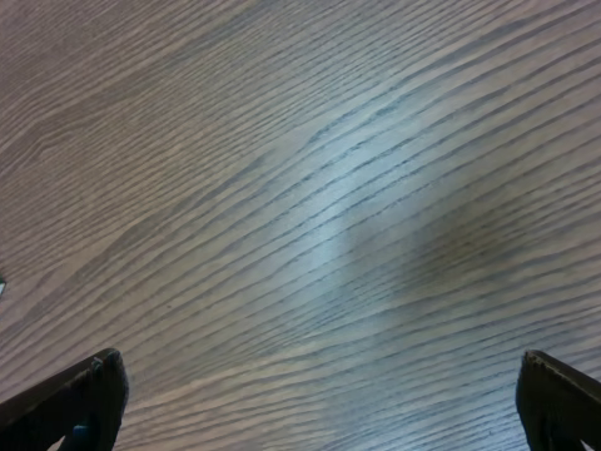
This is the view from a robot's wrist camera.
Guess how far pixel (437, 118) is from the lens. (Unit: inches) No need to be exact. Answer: I'd estimate 9 inches.
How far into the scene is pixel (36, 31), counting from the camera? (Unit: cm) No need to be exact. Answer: Close to 30 centimetres.
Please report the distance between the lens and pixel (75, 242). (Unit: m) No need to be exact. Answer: About 0.31 metres.
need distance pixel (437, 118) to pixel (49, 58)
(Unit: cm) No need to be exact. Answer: About 28 centimetres.
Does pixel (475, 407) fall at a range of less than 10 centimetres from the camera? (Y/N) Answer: N
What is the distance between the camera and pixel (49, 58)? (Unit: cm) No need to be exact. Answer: Looks like 30 centimetres.
